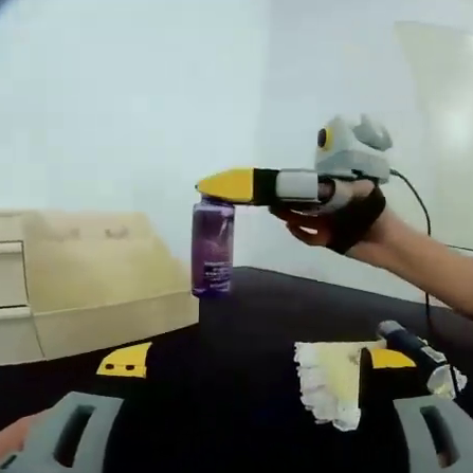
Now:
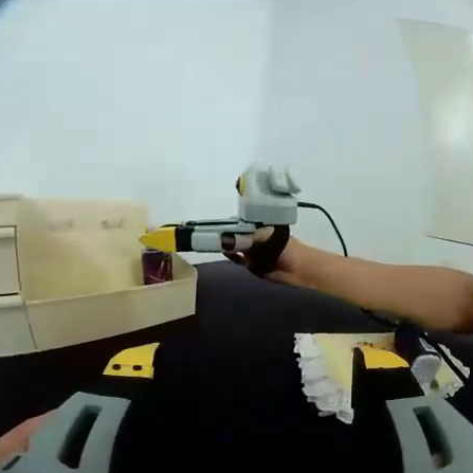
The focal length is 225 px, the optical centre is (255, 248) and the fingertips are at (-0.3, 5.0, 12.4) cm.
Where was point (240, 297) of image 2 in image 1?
[242, 307]
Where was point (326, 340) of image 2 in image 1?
[325, 348]
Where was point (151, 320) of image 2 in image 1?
[156, 328]
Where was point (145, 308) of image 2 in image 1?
[149, 317]
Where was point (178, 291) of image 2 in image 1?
[181, 300]
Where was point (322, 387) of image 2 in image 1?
[319, 396]
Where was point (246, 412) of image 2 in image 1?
[244, 418]
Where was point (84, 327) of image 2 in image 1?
[90, 336]
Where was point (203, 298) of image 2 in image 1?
[205, 308]
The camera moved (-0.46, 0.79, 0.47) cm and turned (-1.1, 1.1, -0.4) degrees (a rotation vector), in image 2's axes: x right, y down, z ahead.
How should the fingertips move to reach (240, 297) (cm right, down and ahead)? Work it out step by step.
In image 1: (242, 307)
Lens distortion: small
Corrected for the turn = (242, 307) rotated by (1.1, -1.1, 0.4) degrees = (237, 302)
Parallax in y = 302 - 297 = 5 px, too small to triangulate
Depth: about 37.1 cm
Right of the camera: about -2.4 cm
Down from the camera: about 8.3 cm
Offset = (right, down, depth) - fingertips = (-2.4, 8.3, 37.1) - (-0.3, 5.0, 12.4) = (-2.1, 3.3, 24.7) cm
Between the fingers? no
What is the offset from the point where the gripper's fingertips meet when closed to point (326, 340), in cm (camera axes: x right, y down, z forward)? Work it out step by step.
In image 1: (325, 348)
Lens distortion: too large to triangulate
Depth: about 22.7 cm
Right of the camera: about 8.0 cm
Down from the camera: about 10.2 cm
Offset = (right, down, depth) - fingertips = (8.0, 10.2, 22.7) - (-0.3, 5.0, 12.4) = (8.3, 5.2, 10.3) cm
Between the fingers? no
